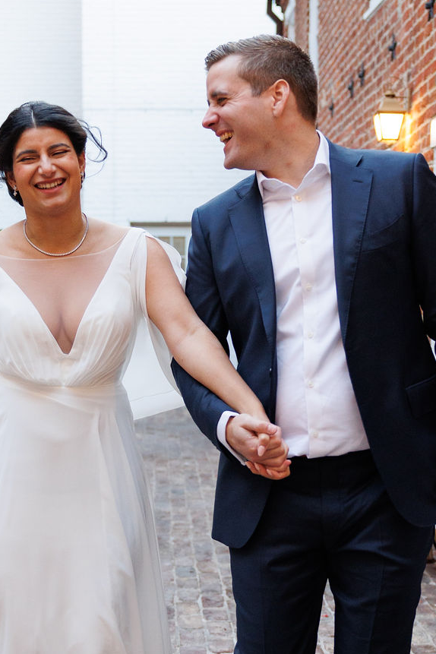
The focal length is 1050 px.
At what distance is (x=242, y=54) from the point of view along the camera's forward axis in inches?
107

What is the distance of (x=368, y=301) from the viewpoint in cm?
257

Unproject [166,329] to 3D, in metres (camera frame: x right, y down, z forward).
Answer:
(-0.14, 0.01, 2.93)

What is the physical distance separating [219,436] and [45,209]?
83 cm

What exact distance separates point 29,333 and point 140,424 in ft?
36.5

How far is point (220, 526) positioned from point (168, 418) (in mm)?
11969

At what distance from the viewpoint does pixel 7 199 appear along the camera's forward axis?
2108 centimetres

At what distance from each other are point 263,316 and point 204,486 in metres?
6.62

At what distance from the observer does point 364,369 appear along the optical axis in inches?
101

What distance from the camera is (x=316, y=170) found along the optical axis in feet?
8.89

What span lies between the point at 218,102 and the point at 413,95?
18.6 feet

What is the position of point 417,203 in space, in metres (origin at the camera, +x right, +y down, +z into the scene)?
(0.48, -0.29, 2.61)

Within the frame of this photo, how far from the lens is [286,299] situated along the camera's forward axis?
267 centimetres

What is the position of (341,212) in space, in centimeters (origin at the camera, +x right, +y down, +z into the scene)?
(30, -28, 262)

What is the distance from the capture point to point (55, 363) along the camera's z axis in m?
2.96

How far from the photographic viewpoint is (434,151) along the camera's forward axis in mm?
7566

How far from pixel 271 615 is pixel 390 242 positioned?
3.34 feet

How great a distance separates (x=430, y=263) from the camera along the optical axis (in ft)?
8.54
